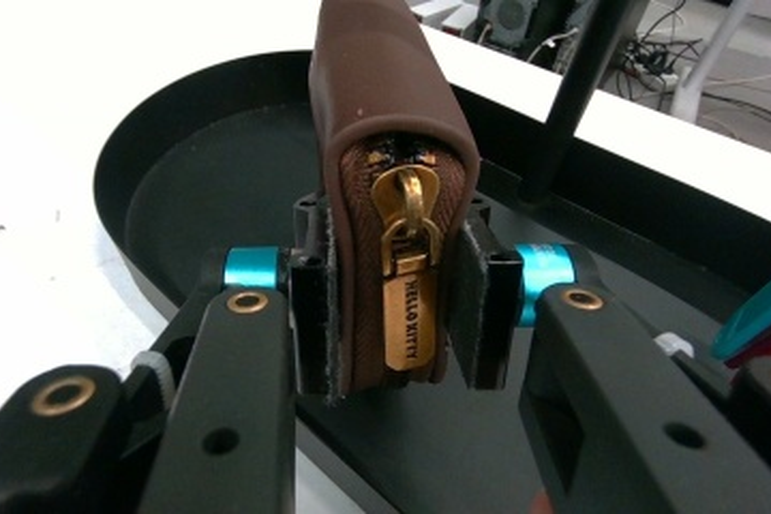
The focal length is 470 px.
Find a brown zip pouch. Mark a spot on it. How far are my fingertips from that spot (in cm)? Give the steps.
Where the fingertips would meet: pixel (387, 283), depth: about 11.2 cm
Brown zip pouch: pixel (399, 163), depth: about 8.5 cm
Forward = object depth - fingertip depth = 8.5 - 11.2 = -2.7 cm
Right of the fingertips: about 0.0 cm
Down from the fingertips: about -2.4 cm
Distance = sqrt(forward^2 + right^2 + down^2) = sqrt((-2.7)^2 + 0.0^2 + (-2.4)^2) = 3.6 cm
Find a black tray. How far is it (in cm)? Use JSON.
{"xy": [208, 165], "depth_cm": 21.4}
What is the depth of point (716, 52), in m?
1.288
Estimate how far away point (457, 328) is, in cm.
9.7
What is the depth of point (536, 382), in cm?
8.1
